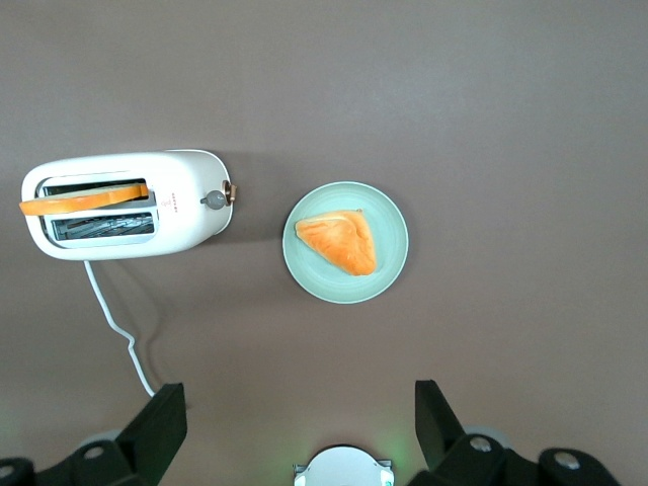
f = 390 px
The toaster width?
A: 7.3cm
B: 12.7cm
B

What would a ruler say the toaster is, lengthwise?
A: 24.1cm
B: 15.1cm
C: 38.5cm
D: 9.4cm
A

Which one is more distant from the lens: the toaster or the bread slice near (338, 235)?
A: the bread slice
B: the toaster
A

